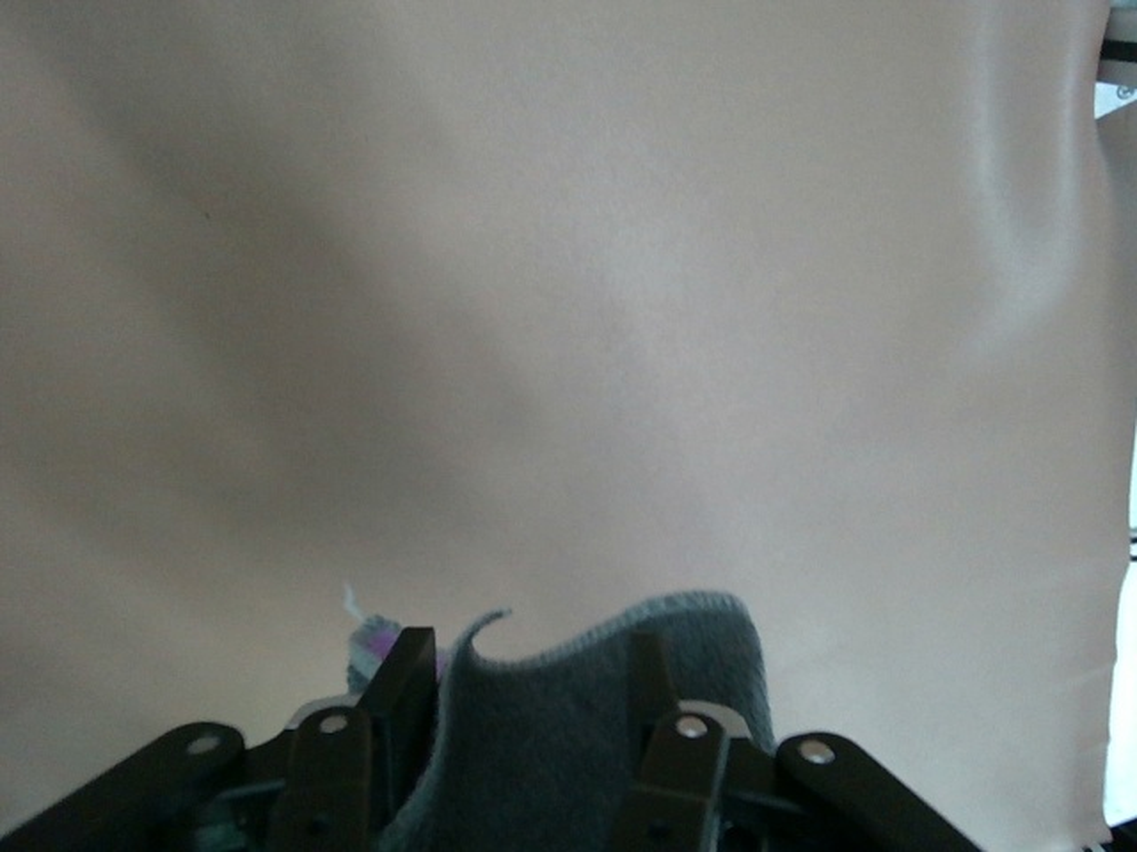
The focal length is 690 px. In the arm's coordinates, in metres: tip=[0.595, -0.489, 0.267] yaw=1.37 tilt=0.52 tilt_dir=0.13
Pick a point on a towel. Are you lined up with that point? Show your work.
Towel: at (569, 728)
Spot straight below the gripper: (530, 693)
Offset right in the image ≈ 0.006 m
Offset up in the image ≈ 0.004 m
Image right, in the arm's axes = (cos(yaw), sin(yaw)) = (cos(1.37), sin(1.37)) = (0.199, 0.980)
Image up, in the arm's axes = (-sin(yaw), cos(yaw)) = (-0.980, 0.199)
Move = offset right · image right + offset up · image up = 0.006 · (0.199, 0.980) + 0.004 · (-0.980, 0.199) = (-0.003, 0.007) m
New position = tip + move = (0.595, -0.489) + (-0.003, 0.007) = (0.592, -0.482) m
Length of the move = √((-0.003)² + 0.007²) = 0.008 m
Lined up (within 0.02 m)? 0.008 < 0.02, so yes
